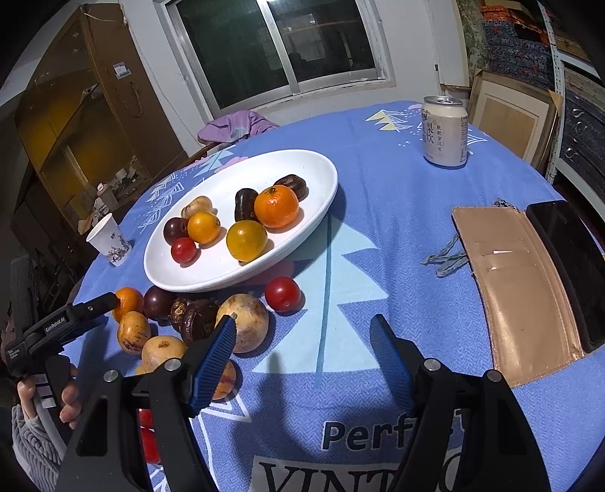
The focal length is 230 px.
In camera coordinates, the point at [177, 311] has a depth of 18.6 centimeters.
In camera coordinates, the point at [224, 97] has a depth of 119.9 centimeters.
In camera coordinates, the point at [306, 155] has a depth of 29.6 centimeters.
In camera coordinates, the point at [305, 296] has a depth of 18.6 centimeters.
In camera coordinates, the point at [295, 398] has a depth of 13.1 centimeters.
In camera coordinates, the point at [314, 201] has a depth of 25.5 centimeters.
